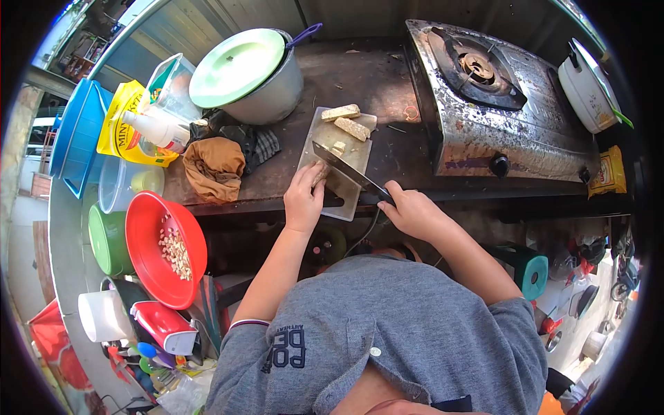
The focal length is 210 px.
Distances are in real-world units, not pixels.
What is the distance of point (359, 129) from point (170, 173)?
1.892ft

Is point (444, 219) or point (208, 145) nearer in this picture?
point (444, 219)

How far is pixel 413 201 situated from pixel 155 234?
0.75m

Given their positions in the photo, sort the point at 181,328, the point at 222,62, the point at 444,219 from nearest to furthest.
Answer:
1. the point at 444,219
2. the point at 222,62
3. the point at 181,328

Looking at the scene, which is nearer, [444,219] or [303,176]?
[444,219]

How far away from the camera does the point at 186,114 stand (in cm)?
42.6

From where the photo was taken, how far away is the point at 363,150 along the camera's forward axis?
0.43 m

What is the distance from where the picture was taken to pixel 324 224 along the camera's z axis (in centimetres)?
109.6

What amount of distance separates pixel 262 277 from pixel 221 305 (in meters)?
0.35

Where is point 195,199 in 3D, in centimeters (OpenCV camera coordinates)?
(-34.6, -3.3, 50.2)

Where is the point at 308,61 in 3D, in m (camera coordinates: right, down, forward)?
(-0.043, -0.415, 0.481)

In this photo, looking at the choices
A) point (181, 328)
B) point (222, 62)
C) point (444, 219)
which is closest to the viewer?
point (444, 219)

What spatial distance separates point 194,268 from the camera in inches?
15.72

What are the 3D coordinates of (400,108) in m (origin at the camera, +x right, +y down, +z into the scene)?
(0.175, -0.235, 0.422)

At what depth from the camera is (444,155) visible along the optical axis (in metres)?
0.32

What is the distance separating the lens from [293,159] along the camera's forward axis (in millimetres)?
455

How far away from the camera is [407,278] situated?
9.24 inches

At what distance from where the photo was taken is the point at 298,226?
0.37 m

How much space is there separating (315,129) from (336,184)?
13.5cm

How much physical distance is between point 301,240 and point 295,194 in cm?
8.1

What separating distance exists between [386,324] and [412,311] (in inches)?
1.27

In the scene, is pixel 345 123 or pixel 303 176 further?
pixel 345 123

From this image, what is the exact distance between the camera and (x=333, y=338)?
0.19m
